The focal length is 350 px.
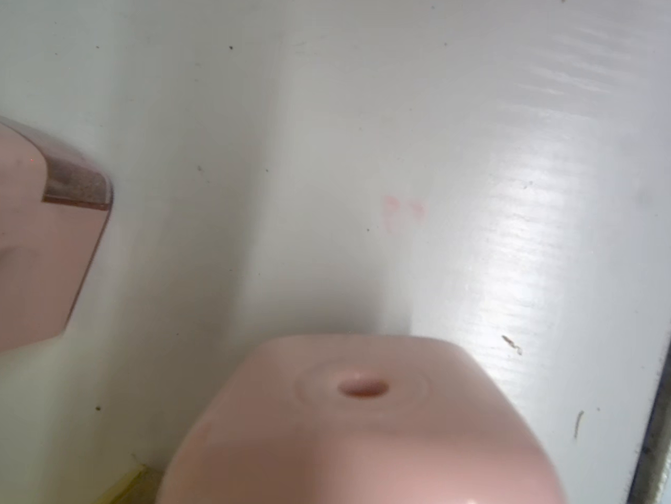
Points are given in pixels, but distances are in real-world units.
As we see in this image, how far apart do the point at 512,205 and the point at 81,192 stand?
0.151 meters

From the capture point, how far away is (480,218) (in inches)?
5.05

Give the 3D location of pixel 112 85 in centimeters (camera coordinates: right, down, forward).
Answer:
(-8.3, -5.8, 14.3)

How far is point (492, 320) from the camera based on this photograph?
0.418 feet

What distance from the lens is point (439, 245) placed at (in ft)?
0.425

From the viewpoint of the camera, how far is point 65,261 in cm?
13.0

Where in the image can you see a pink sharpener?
[360, 462]

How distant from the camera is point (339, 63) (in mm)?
134

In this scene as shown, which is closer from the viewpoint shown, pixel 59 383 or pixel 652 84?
pixel 652 84

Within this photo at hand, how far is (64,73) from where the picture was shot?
14.6cm

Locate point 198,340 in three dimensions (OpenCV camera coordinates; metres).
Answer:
(-0.052, 0.032, 0.138)

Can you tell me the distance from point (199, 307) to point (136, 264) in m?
0.029

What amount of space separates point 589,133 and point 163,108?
15.9 centimetres

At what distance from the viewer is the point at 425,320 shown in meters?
0.130

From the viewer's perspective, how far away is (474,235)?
0.128 m

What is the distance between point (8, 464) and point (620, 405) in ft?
0.797
